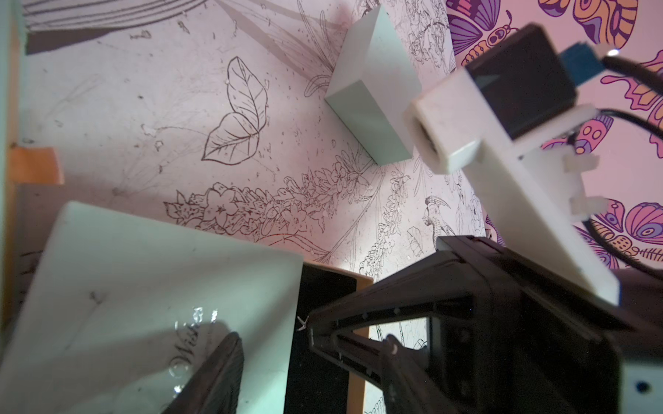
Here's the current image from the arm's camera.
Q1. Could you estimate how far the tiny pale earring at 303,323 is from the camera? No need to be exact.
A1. about 14 centimetres

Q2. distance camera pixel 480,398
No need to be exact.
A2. about 10 centimetres

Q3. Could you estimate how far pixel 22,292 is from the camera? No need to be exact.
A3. about 7 centimetres

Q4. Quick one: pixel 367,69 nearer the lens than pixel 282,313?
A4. no

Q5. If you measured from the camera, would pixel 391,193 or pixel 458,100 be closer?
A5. pixel 458,100

